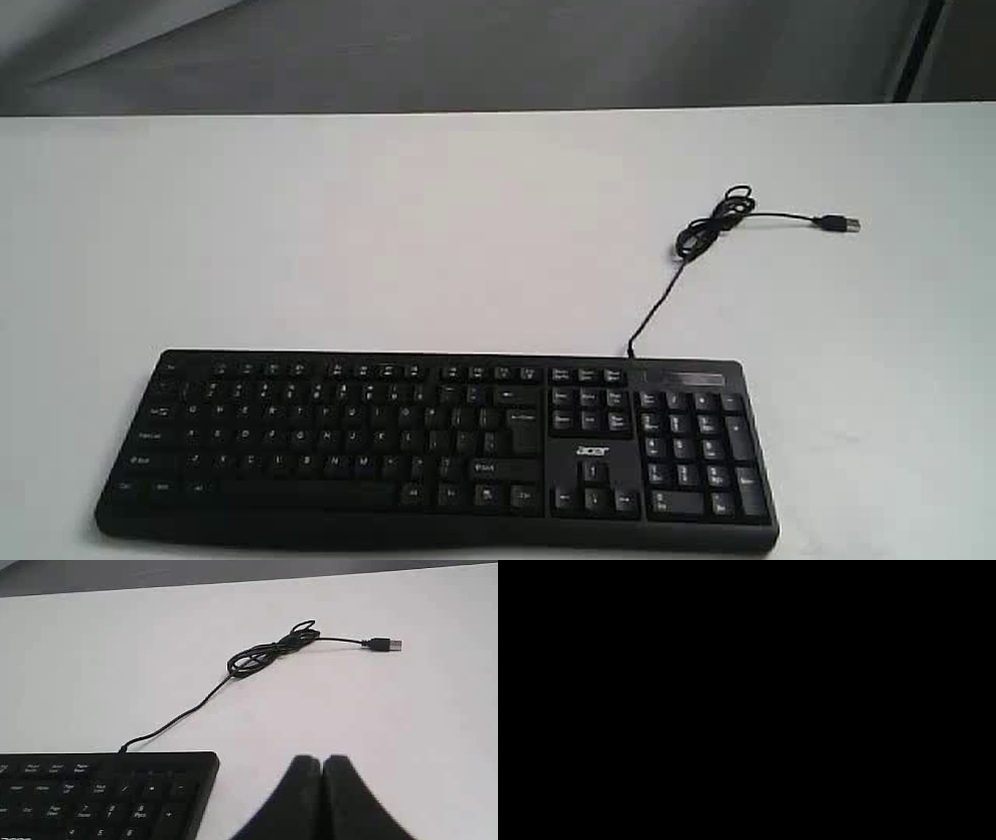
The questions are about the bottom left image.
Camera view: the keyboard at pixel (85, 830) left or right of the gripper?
Left
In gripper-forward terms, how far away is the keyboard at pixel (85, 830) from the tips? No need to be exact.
Roughly 15 cm
